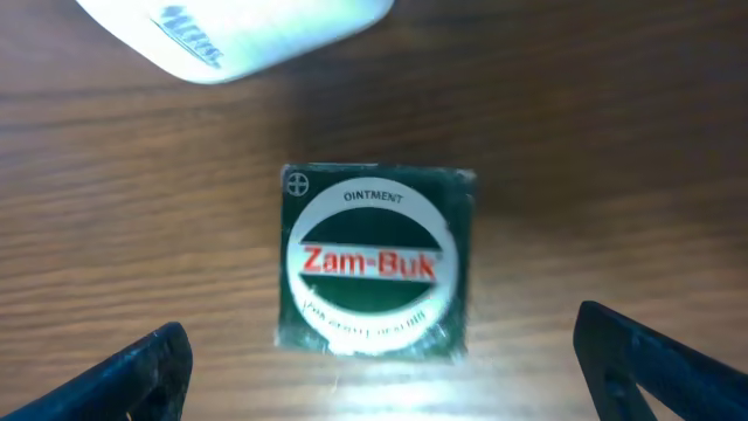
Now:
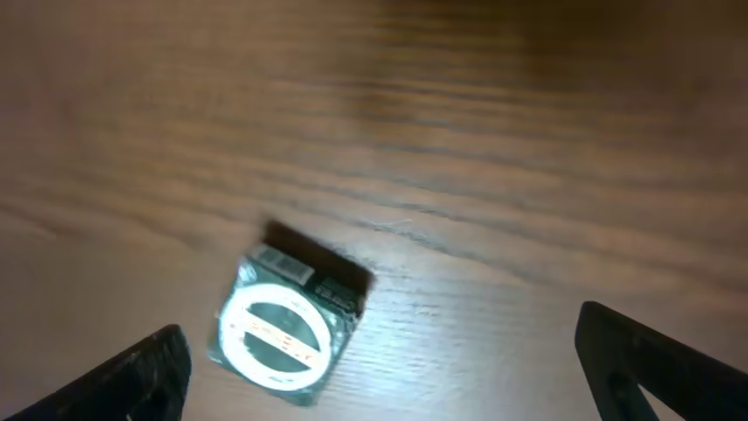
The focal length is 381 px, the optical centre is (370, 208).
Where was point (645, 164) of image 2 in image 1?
[579, 383]
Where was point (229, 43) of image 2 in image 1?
[111, 327]
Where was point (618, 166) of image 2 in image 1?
[551, 390]
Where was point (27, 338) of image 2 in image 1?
out of view
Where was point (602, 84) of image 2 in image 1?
[503, 307]
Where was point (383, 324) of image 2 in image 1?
out of view
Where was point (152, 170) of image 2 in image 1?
out of view
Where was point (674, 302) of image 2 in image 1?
out of view
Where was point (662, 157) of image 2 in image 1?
hidden
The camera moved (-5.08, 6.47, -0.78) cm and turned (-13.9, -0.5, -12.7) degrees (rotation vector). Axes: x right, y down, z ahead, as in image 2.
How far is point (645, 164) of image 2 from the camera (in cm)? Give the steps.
Match in image 1: (579, 383)
Lens distortion: small
Corrected for the turn = (579, 383) rotated by (13.9, 0.5, 12.7) degrees = (535, 319)
Disparity in y = 319 − 164 = 155 px
Pixels from centre = 319 − 208 = 111 px
Depth = (focal length × move down − pixels from centre × move ahead) / disparity = (381 × 6.47 − 111 × (-0.78)) / 155 = (2465.07 − (-86.58)) / 155 = 2551.65 / 155 = 16.5 cm
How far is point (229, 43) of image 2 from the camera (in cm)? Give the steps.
Match in image 1: (111, 327)
Lens distortion: small
Corrected for the turn = (111, 327) rotated by (13.9, 0.5, 12.7) degrees = (113, 175)
Disparity in y = 175 − 43 = 132 px
Pixels from centre = 175 − 208 = -33 px
Depth = (focal length × move down − pixels from centre × move ahead) / disparity = (381 × 6.47 − (-33) × (-0.78)) / 132 = (2465.07 − 25.74) / 132 = 2439.33 / 132 = 18.5 cm
